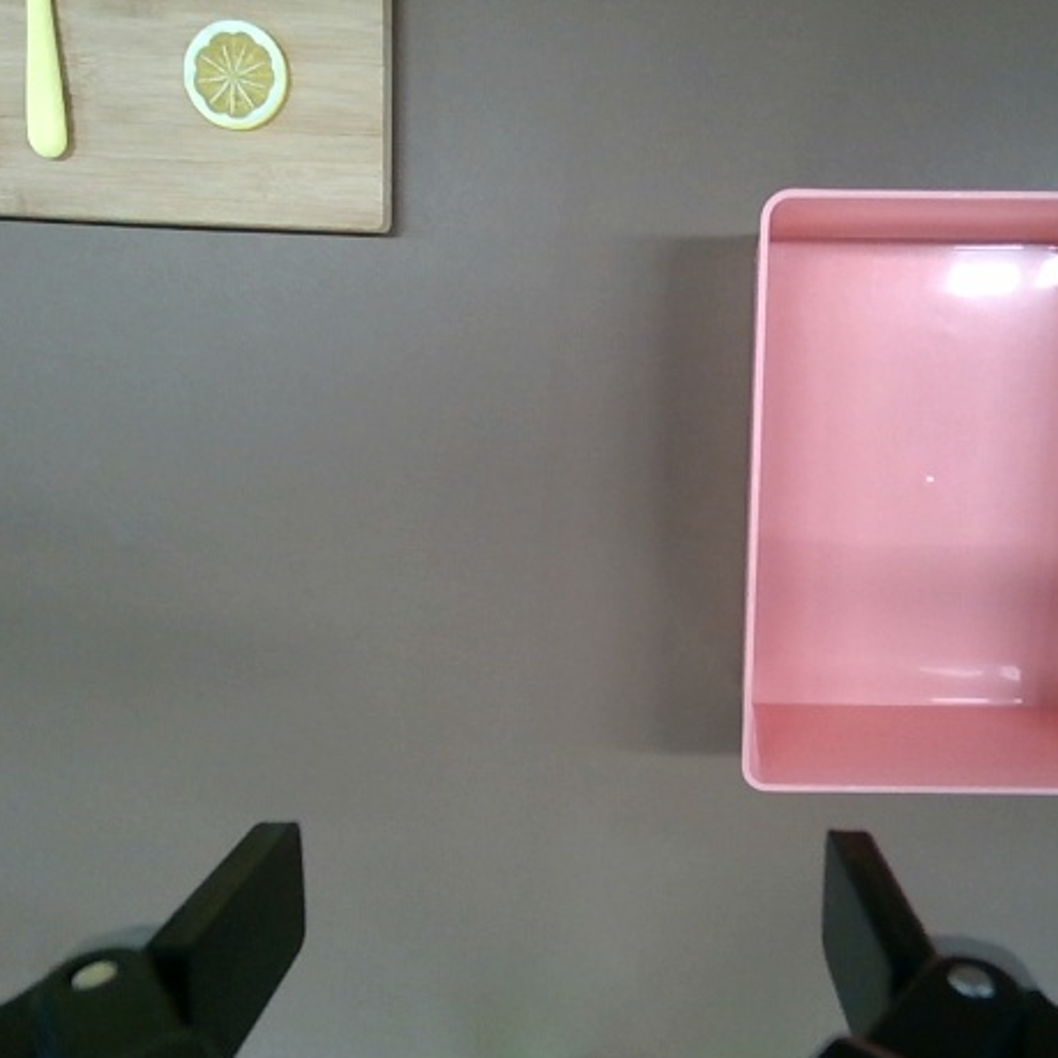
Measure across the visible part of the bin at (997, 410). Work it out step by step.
Real size ≈ 32.2 cm
Opposite edges: (987, 791), (1004, 194)
Size in pixels = √((1004 − 987)² + (791 − 194)²) = 597 px
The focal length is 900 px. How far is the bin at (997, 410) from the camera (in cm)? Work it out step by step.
Distance from the camera = focal length × real size / size in pixels = 900 × 32.2 / 597 = 48.5 cm
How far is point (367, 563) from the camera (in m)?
0.58
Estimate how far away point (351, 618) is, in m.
0.59
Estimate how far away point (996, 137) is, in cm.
51.3
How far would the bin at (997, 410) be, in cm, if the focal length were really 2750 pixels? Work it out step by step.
Distance from the camera = focal length × real size / size in pixels = 2750 × 32.2 / 597 = 148.3 cm
